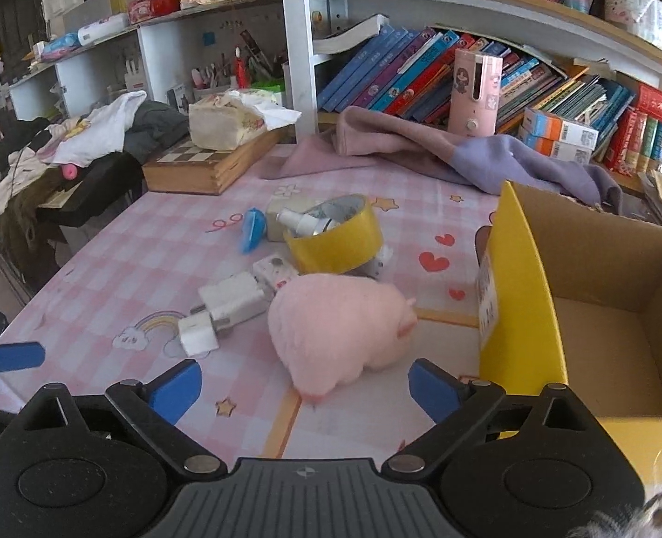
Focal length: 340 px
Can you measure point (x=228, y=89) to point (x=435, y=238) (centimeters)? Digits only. 63.8
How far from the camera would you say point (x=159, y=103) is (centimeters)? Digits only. 63.3
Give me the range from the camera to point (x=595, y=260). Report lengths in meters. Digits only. 0.275
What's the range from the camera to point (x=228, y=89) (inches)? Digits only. 29.0
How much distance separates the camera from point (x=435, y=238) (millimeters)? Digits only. 398
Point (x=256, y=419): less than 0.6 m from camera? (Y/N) Y
